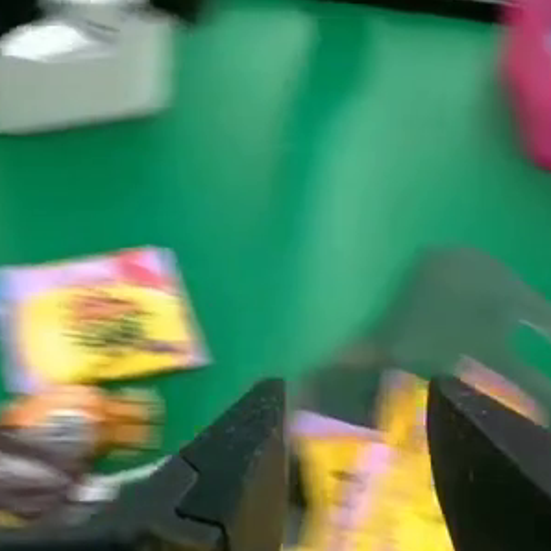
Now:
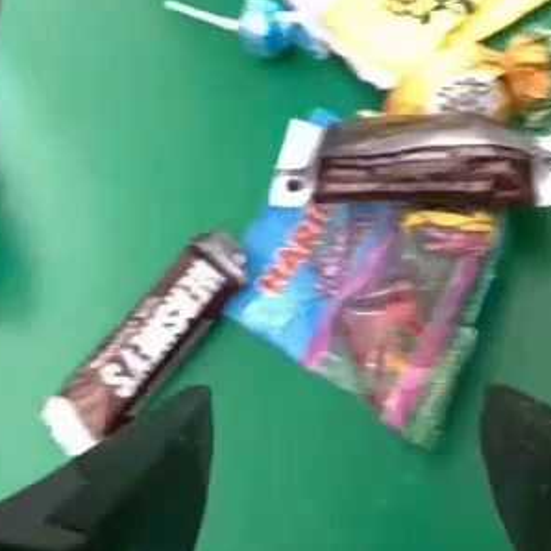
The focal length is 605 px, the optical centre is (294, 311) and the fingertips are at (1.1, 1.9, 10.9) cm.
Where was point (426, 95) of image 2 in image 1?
[40, 416]
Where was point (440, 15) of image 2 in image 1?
[97, 351]
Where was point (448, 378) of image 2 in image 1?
out of view
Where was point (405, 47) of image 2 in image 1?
[60, 362]
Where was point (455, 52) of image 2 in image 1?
[79, 392]
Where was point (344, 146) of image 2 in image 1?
out of view
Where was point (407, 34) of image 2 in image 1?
[66, 353]
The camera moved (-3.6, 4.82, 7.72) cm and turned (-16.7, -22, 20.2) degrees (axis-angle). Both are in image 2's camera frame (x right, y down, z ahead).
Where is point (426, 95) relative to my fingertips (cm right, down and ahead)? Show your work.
In image 1: (40, 416)
Lens distortion: small
With the camera's turn undone = (40, 416) rotated by (16.7, 22, -20.2) degrees = (302, 274)
Disparity in y = 274 - 95 = 179 px
Pixels from centre = 274 - 311 = -37 px
Depth = (focal length · move down - pixels from centre · move ahead) / disparity = (605 · 4.82 - (-37) · 7.72) / 179 = (2916.1 - (-285.64)) / 179 = 3201.74 / 179 = 17.9 cm
Right of the camera = (x - centre x) · depth / focal length = (426 - 294) · 17.9 / 605 = 3.9 cm
Down from the camera = (y - centre y) · depth / focal length = (95 - 311) · 17.9 / 605 = -6.4 cm
From the fingertips = (right, down, depth) - fingertips = (3.9, -6.4, 17.9) - (1.1, 1.9, 10.9) = (2.8, -8.3, 7.0) cm
Between the fingers? no
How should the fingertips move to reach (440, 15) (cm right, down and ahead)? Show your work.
In image 1: (97, 351)
Lens distortion: small
With the camera's turn undone = (97, 351) rotated by (16.7, 22, -20.2) degrees = (326, 200)
Disparity in y = 200 - 15 = 185 px
Pixels from centre = 200 - 311 = -111 px
Depth = (focal length · move down - pixels from centre · move ahead) / disparity = (605 · 4.82 - (-111) · 7.72) / 185 = (2916.1 - (-856.92)) / 185 = 3773.02 / 185 = 20.4 cm
Right of the camera = (x - centre x) · depth / focal length = (440 - 294) · 20.4 / 605 = 4.9 cm
Down from the camera = (y - centre y) · depth / focal length = (15 - 311) · 20.4 / 605 = -10.0 cm
From the fingertips = (right, down, depth) - fingertips = (4.9, -10.0, 20.4) - (1.1, 1.9, 10.9) = (3.8, -11.9, 9.5) cm
Between the fingers? no
